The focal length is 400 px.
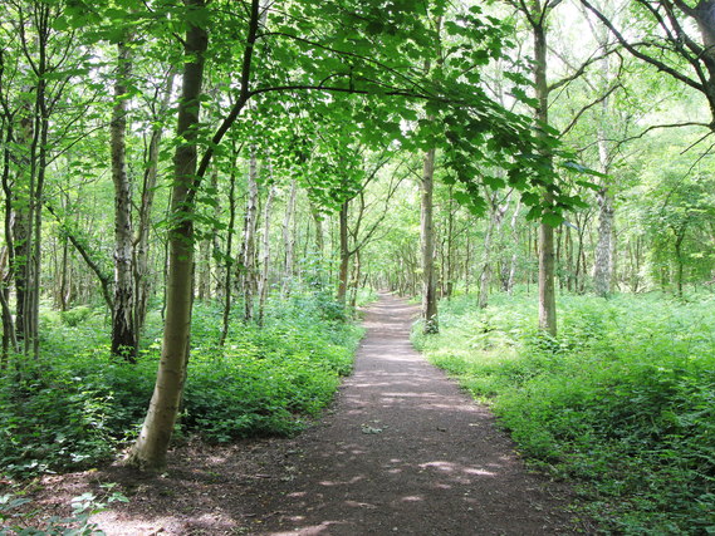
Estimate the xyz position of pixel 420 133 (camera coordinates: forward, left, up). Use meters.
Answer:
(3.30, -0.52, 1.11)

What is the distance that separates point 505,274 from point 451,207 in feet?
28.9

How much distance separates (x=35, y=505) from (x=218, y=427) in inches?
83.3

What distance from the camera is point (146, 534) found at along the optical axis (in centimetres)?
318

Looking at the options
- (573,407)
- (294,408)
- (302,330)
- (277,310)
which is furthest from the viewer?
(277,310)

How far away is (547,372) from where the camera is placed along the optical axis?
7.47 metres

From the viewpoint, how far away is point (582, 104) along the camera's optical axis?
1949 centimetres

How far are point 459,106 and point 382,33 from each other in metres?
0.92

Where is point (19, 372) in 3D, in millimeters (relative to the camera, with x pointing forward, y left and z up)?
(5287, 4336, -1340)

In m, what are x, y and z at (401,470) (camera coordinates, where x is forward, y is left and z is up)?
(4.63, -0.51, -2.34)

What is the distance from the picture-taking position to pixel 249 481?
4358mm

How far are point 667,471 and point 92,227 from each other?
28.0 meters

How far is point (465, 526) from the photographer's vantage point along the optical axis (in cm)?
347

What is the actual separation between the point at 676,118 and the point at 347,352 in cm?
3088

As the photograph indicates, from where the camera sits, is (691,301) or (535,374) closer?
(535,374)

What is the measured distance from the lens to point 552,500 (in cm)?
385

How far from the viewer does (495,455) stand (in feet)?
16.4

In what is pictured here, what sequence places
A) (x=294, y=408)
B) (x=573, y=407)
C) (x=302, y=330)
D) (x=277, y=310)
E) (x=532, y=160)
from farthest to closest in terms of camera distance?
(x=277, y=310) → (x=302, y=330) → (x=294, y=408) → (x=573, y=407) → (x=532, y=160)

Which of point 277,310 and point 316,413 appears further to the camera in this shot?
point 277,310

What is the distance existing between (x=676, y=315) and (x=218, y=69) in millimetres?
10603

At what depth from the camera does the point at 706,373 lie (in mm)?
5079

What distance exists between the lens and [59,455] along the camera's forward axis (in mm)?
4160

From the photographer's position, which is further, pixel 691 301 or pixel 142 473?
pixel 691 301
